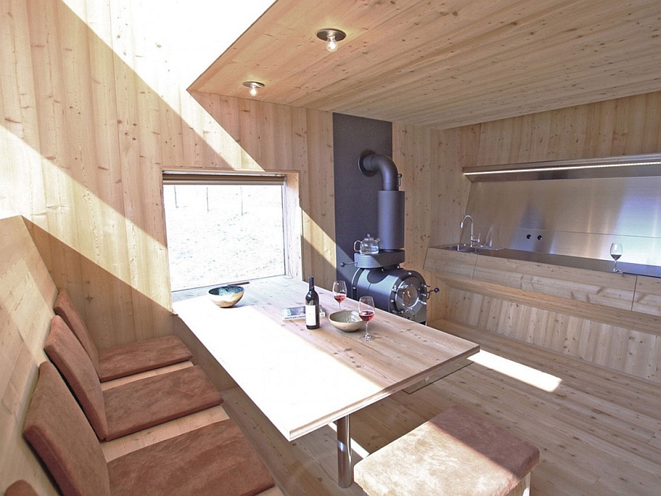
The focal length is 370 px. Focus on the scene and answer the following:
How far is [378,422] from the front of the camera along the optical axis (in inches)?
101

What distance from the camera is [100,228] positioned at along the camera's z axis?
7.96 ft

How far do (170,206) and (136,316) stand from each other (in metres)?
0.86

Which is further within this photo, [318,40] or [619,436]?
[619,436]

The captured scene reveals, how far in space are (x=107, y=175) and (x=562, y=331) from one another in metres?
4.19

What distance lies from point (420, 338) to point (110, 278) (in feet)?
6.72

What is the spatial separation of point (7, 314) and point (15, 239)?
2.53 ft

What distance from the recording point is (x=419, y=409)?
273 cm

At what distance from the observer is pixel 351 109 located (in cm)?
336

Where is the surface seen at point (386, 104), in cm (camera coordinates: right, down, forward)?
(49, -125, 323)

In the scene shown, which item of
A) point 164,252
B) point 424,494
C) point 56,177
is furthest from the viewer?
point 164,252

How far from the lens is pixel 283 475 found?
82.0 inches

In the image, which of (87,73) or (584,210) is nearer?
(87,73)

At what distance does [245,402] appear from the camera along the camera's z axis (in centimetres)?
284

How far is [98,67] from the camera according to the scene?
7.70 feet

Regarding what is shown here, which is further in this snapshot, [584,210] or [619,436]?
[584,210]

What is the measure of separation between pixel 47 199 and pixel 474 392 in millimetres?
3277

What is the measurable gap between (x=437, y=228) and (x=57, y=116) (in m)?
3.75

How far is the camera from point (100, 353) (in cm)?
241

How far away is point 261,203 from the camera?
11.0 ft

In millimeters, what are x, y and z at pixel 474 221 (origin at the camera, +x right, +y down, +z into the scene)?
(1798, -329, 4617)

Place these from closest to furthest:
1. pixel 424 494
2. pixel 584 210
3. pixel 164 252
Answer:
pixel 424 494, pixel 164 252, pixel 584 210

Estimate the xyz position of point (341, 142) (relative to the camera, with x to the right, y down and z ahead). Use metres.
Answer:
(0.10, -1.01, 3.55)
